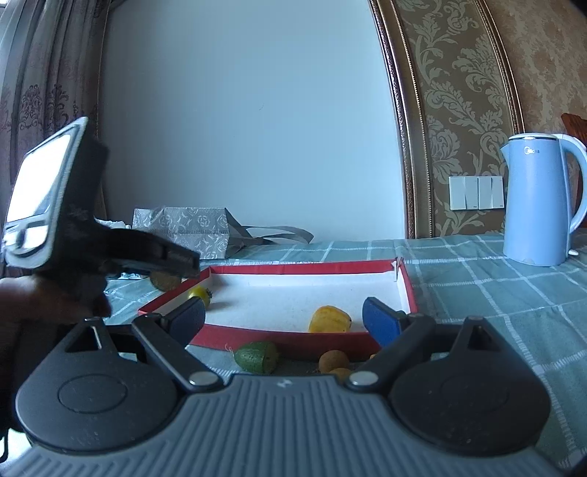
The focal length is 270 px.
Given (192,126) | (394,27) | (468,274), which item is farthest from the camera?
(192,126)

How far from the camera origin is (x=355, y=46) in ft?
2.188

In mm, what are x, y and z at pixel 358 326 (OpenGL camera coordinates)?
(83, -103, -283)

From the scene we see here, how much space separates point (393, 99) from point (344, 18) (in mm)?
343

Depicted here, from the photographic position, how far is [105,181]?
3.612 ft

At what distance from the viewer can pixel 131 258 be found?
15.9cm

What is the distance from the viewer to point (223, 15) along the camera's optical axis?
30.70 inches

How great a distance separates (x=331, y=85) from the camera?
0.727m

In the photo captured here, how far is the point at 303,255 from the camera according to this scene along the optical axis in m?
0.583

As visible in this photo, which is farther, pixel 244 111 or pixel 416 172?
pixel 244 111

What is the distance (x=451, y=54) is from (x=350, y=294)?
0.726 meters

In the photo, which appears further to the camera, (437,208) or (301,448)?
(437,208)

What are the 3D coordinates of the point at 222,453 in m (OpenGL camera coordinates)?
(-0.010, -0.038, -0.035)

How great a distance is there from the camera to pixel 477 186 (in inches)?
23.32

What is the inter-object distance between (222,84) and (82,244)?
0.893 metres

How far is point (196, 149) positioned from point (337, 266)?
2.410 ft

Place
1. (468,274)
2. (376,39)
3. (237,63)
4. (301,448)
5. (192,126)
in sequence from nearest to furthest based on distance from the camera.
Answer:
1. (301,448)
2. (468,274)
3. (376,39)
4. (237,63)
5. (192,126)

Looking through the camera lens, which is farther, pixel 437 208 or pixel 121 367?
pixel 437 208

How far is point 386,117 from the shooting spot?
690 mm

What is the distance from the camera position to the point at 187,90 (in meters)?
0.889

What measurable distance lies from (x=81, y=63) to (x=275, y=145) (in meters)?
1.062

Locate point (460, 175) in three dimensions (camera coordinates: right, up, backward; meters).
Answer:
(0.472, 0.154, -0.609)

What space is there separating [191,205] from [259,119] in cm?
40.0
